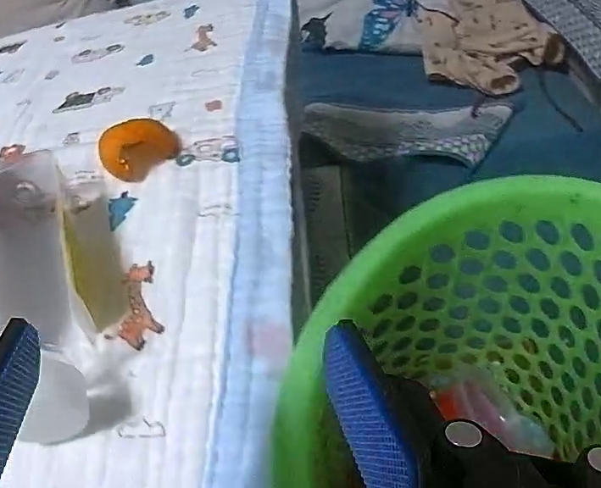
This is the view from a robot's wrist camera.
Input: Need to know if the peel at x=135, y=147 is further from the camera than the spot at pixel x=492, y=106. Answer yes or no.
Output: No
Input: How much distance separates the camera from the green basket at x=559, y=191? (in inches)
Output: 10.3 inches, roughly.
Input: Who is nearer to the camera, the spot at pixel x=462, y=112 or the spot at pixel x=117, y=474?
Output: That's the spot at pixel x=117, y=474.
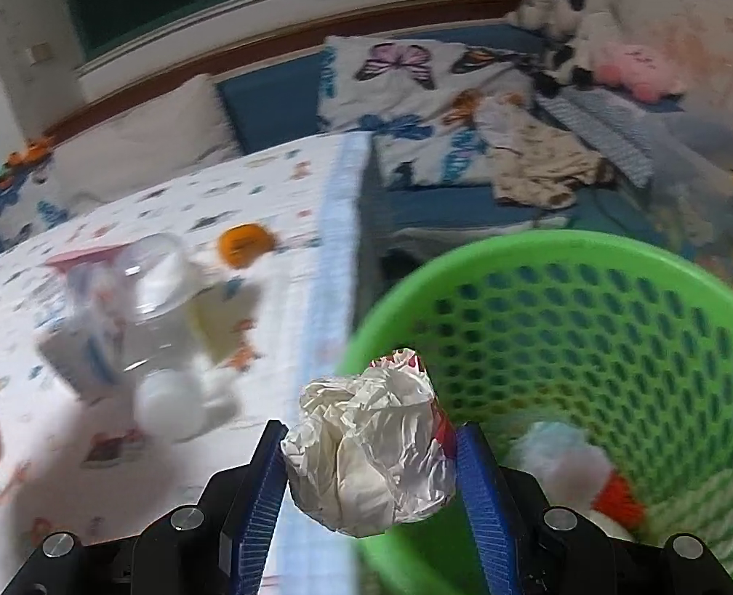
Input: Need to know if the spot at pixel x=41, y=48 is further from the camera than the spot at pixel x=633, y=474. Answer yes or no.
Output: Yes
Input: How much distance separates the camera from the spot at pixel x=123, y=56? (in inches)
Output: 66.0 inches, roughly.
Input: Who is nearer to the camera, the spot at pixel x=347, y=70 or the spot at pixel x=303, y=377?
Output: That's the spot at pixel x=303, y=377.
